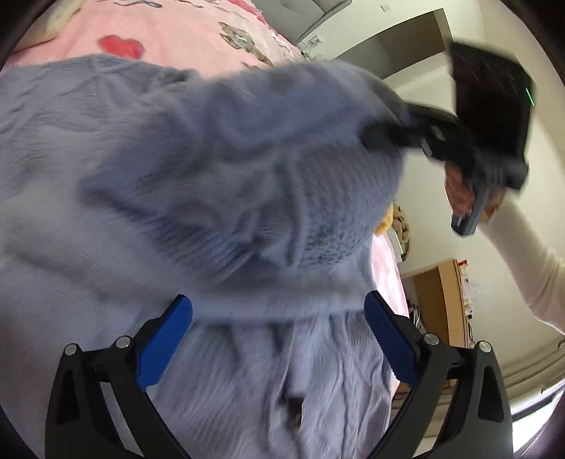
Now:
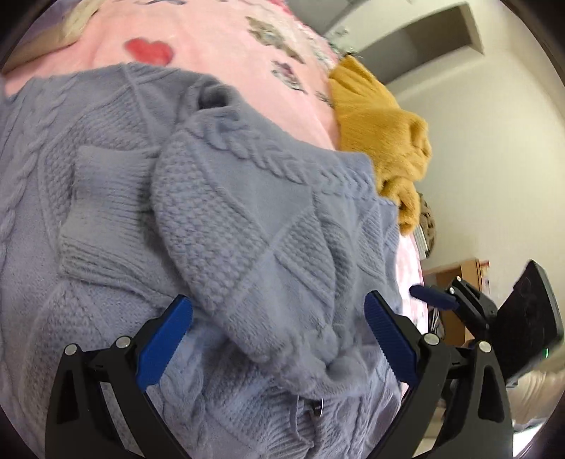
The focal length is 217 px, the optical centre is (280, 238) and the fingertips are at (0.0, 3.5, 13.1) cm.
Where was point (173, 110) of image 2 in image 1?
[134, 99]
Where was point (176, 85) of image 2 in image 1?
[139, 77]
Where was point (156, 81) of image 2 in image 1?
[121, 72]
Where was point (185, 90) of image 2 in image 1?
[149, 81]
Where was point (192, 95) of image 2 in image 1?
[155, 85]
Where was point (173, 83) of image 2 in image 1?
[137, 75]
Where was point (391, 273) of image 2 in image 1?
[367, 271]
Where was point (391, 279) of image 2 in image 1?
[367, 278]
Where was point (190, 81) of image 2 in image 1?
[154, 73]
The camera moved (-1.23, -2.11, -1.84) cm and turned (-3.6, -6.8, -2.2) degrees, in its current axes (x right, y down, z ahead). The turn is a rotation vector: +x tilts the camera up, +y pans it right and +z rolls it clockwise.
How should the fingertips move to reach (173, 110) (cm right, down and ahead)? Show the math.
In image 1: (134, 99)
Lens distortion: too large to triangulate
Estimated depth ≈ 15.0 cm
Right of the camera ≈ -9.5 cm
Down from the camera ≈ -11.3 cm
From the fingertips = (right, down, depth) − fingertips = (-9.5, -11.3, 15.0) − (0.0, 3.5, 13.1) = (-9.5, -14.8, 1.9) cm
Between the fingers? no
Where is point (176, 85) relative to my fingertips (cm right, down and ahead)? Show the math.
In image 1: (139, 77)
Lens distortion: too large to triangulate
Estimated depth ≈ 15.1 cm
Right of the camera ≈ -10.0 cm
Down from the camera ≈ -14.6 cm
From the fingertips = (right, down, depth) − fingertips = (-10.0, -14.6, 15.1) − (0.0, 3.5, 13.1) = (-10.0, -18.1, 2.0) cm
Between the fingers? no
